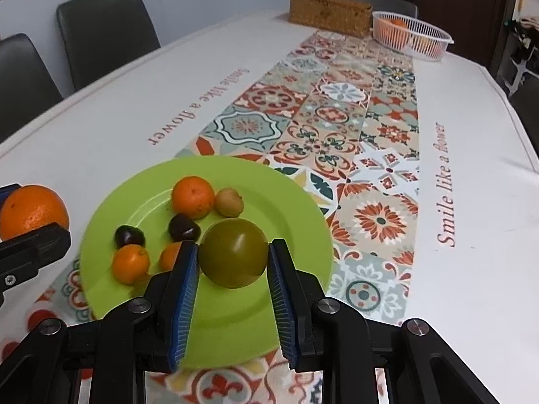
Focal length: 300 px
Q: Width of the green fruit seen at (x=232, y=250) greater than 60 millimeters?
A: no
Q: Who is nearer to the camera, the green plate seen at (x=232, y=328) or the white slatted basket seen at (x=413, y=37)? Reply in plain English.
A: The green plate.
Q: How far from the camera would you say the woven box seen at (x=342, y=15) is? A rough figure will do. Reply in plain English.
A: Approximately 779 millimeters.
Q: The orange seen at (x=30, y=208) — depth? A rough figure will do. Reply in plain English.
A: Somewhere near 120 millimeters.
